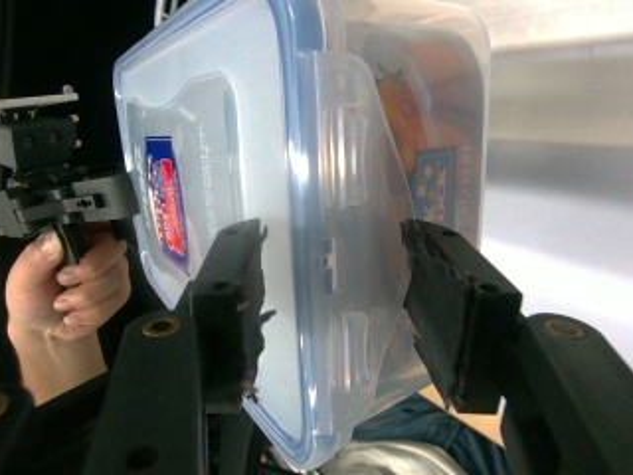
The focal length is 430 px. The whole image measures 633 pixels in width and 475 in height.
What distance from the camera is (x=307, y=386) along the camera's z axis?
0.316 feet

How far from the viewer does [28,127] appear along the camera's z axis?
0.274 meters

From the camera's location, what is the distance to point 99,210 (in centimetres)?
23.7

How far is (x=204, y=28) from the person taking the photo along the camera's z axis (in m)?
0.128

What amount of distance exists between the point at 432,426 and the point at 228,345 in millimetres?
462

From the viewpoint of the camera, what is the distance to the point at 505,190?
1.222ft

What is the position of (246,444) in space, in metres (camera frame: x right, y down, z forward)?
(-0.110, 0.320, 0.659)

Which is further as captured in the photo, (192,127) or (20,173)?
(20,173)

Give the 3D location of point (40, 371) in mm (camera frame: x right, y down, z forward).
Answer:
(-229, 111, 342)

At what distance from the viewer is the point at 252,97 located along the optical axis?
0.331 feet

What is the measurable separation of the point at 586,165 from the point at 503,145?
0.223 ft

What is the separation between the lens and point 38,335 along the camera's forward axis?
322mm

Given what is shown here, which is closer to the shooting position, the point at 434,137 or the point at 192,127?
the point at 434,137

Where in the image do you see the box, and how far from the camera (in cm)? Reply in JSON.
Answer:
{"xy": [270, 119], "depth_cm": 9.4}

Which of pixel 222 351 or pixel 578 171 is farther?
pixel 578 171

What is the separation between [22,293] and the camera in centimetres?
29.1

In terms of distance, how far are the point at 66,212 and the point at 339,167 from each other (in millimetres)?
217

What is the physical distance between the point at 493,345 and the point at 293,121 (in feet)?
0.180
